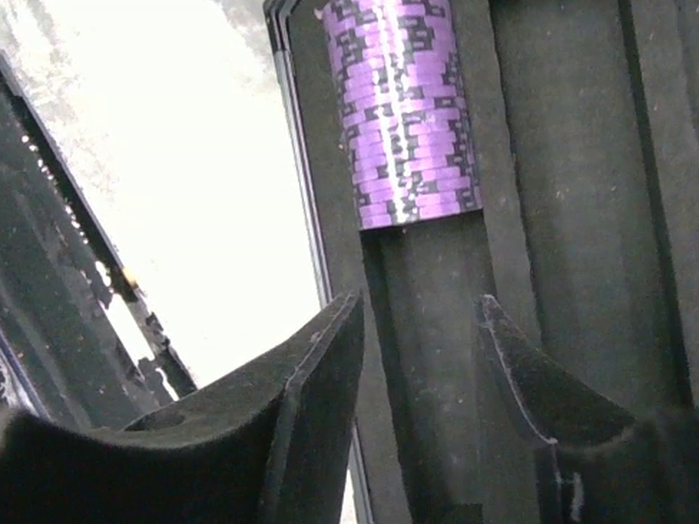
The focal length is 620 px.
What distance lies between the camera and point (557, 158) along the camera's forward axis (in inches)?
7.70

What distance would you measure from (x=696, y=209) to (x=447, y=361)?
9.6 cm

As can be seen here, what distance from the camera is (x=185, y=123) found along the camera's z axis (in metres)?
0.268

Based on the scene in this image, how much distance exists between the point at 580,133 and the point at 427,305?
78 mm

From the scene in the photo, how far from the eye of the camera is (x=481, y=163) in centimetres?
18.3

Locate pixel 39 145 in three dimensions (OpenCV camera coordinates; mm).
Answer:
(-134, -51, 289)

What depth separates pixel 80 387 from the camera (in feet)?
0.973

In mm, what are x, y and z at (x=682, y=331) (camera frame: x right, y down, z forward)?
(97, 21, 171)

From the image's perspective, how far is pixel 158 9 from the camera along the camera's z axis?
265 mm

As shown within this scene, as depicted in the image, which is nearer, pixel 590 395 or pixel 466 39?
pixel 590 395

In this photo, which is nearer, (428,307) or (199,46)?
(428,307)

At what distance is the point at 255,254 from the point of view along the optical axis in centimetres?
26.6

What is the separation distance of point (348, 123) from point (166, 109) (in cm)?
11.7

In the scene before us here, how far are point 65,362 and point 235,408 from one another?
0.794ft

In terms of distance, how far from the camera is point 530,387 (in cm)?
8.7

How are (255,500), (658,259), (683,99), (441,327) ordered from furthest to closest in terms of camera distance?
(441,327) > (658,259) > (683,99) > (255,500)

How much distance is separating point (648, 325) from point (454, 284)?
65mm

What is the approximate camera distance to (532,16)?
7.59 inches

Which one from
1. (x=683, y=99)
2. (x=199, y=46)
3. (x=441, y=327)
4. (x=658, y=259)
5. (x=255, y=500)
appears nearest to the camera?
(x=255, y=500)

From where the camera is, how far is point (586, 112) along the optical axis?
19.1cm

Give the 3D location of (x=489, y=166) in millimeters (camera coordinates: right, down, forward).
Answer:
(42, -29, 182)

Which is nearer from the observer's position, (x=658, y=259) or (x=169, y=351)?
(x=658, y=259)
